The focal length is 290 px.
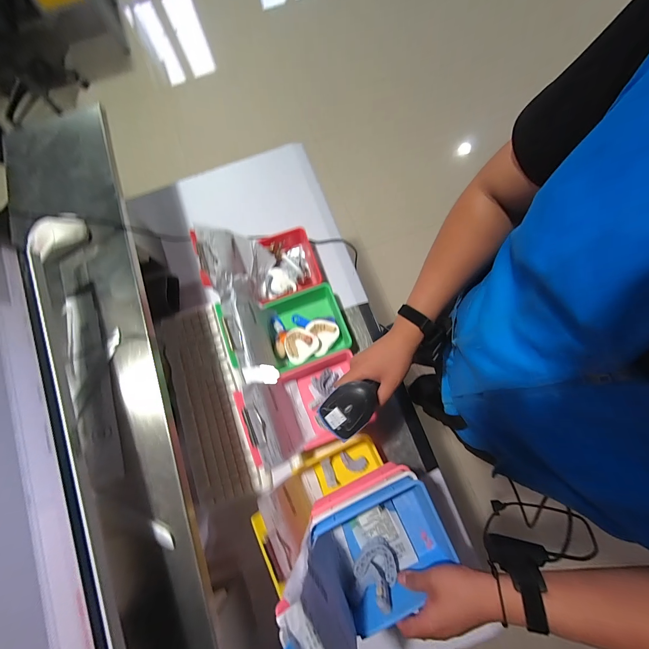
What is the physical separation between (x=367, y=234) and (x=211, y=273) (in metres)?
1.42

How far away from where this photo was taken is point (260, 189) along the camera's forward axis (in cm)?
88.3

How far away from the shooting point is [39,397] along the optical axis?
0.34 meters

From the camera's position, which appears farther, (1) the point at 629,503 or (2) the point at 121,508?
(2) the point at 121,508

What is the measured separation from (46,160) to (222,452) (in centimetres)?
66.7

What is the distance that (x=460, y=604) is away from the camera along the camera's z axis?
0.37 m

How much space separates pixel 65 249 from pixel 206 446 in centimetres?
44.6

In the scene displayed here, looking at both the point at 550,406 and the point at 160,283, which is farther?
the point at 160,283

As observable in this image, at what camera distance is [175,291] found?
2.428 feet

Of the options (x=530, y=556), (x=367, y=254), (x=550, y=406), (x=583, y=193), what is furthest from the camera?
(x=367, y=254)

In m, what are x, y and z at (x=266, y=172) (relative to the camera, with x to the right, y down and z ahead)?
(-0.167, -0.435, 0.844)

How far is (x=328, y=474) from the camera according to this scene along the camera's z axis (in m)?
0.59

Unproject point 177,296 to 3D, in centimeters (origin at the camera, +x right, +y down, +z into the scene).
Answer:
(-36.6, -7.0, 73.5)

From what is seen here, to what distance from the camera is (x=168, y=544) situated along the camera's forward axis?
0.39 m

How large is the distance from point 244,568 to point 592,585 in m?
0.56

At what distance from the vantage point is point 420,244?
163.1 cm

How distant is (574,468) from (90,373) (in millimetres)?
602

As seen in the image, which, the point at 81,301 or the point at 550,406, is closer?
the point at 550,406

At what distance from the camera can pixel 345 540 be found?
45.5cm

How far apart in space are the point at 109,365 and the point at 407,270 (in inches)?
58.40

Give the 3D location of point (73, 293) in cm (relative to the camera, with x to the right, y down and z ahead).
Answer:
(-41.3, -5.0, 48.5)

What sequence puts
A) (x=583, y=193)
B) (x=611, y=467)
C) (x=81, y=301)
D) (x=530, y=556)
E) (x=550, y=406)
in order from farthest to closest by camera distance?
1. (x=81, y=301)
2. (x=530, y=556)
3. (x=550, y=406)
4. (x=611, y=467)
5. (x=583, y=193)

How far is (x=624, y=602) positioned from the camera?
30.8cm
